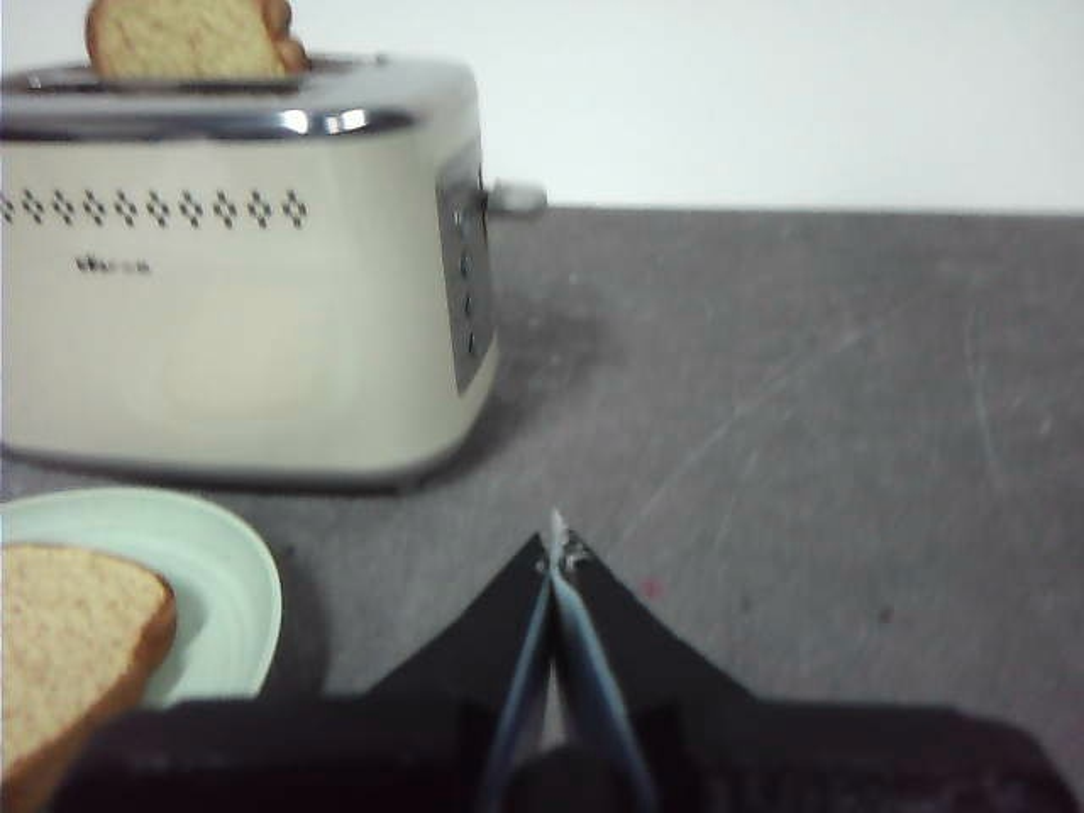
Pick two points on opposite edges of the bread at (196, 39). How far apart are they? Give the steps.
Real size ~ 9.8 cm
Opposite edges: (87, 39), (295, 39)
Size in the image = 295 - 87 = 208 px
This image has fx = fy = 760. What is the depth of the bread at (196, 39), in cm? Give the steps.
Depth = focal length * real size / size in the image = 760 * 9.8 / 208 = 35.8 cm
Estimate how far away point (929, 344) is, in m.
0.492
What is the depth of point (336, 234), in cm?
29.3
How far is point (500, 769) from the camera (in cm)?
8.0
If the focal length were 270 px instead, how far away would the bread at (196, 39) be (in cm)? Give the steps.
Depth = focal length * real size / size in the image = 270 * 9.8 / 208 = 12.7 cm
